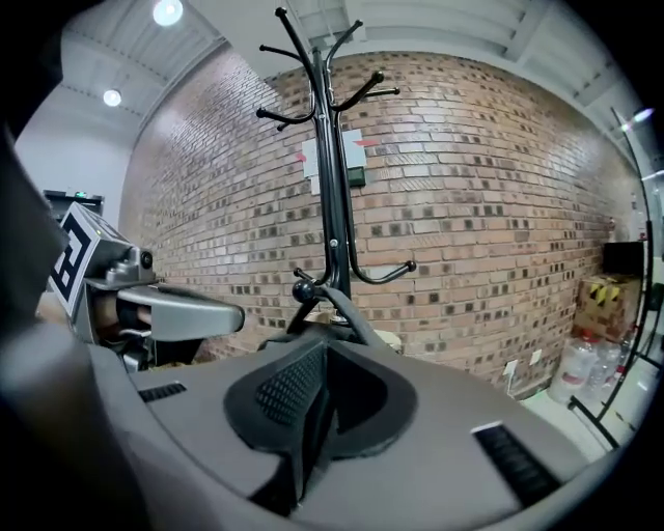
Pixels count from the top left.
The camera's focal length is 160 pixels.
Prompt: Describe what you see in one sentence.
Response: A black coat stand with knobbed hooks stands in front of a brick wall, with a grey surface holding a dark mesh-textured piece in the foreground, a gripper with a black-and-white marker on the left, and a cardboard box and clear plastic containers on the right.

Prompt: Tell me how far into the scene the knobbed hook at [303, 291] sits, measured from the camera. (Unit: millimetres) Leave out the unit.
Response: 137

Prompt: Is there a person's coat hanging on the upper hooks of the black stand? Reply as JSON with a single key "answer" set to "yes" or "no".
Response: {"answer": "no"}

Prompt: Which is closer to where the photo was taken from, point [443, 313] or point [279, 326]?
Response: point [443, 313]

